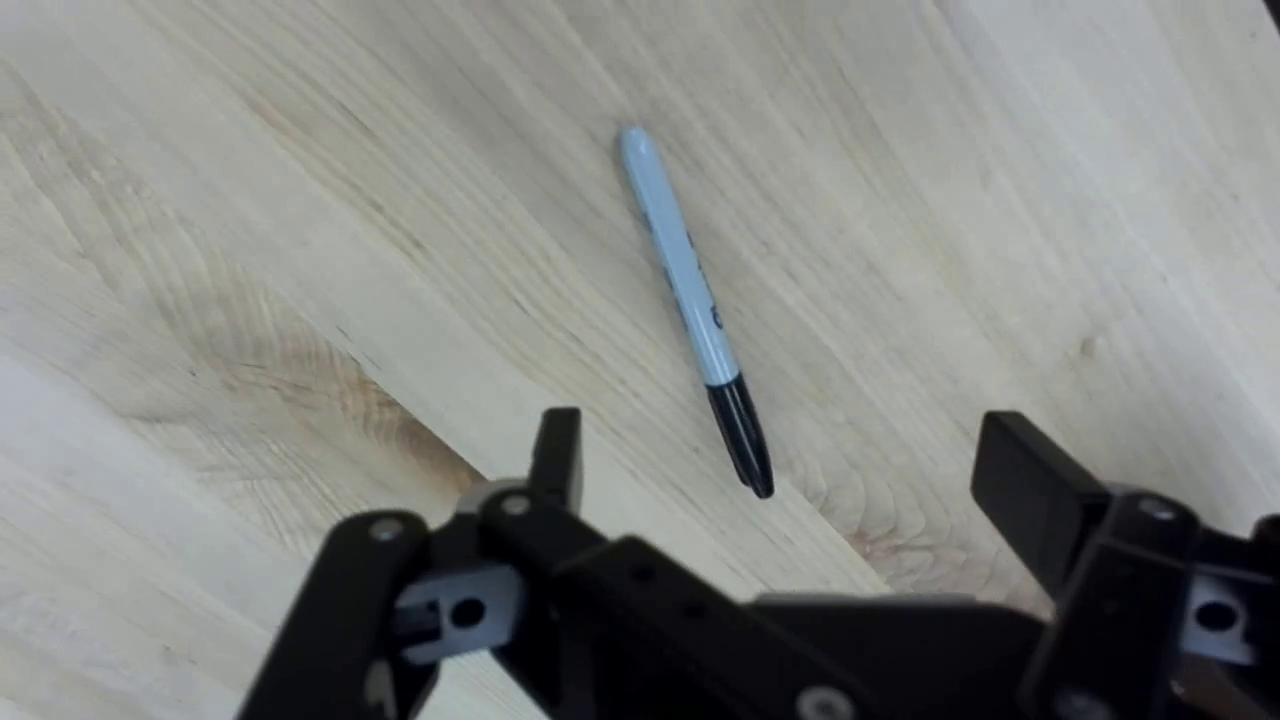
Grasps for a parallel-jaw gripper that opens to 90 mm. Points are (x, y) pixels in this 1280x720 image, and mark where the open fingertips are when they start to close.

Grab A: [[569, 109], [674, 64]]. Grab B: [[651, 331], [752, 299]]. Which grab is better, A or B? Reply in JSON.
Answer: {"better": "B", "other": "misses"}

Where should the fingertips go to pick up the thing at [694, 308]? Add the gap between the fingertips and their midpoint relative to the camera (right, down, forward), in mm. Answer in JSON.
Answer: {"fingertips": [[657, 341], [753, 310]], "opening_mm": 34, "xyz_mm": [20, -12, 247]}

